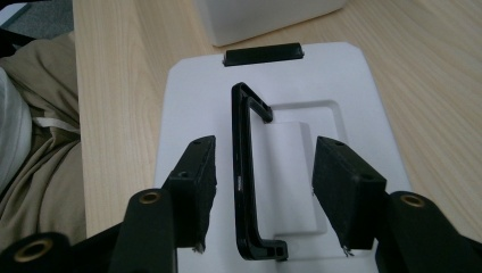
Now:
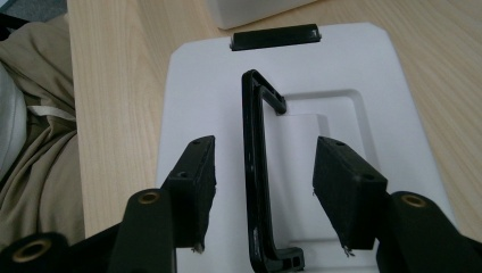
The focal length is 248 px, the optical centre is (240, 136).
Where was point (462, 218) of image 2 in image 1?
hidden
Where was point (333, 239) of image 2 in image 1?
[313, 233]
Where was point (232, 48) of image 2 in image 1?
[224, 64]
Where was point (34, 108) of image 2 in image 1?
[38, 120]
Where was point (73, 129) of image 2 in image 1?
[74, 139]
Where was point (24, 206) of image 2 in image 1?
[25, 213]
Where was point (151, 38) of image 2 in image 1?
[151, 54]
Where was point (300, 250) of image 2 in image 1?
[284, 243]
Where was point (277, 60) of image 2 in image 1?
[265, 75]
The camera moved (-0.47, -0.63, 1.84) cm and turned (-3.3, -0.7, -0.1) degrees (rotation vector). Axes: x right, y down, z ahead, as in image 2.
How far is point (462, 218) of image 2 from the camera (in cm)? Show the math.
Same point in image 1: hidden, so can't triangulate
Depth ≈ 16.0 cm
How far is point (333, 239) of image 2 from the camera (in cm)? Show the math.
Same point in image 1: (313, 233)
Lens distortion: small
Without the rotation = (313, 233) rotated by (3.3, 0.7, 0.1) degrees = (315, 217)
Parallax in y = 217 - 239 = -22 px
Pixels from centre = 217 - 136 = 81 px
Depth = (focal length · move down - pixels from centre · move ahead) / parallax = (248 · (-0.63) - 81 · 1.84) / (-22) = (-156.24 - 149.04) / (-22) = -305.28 / (-22) = 13.9 cm
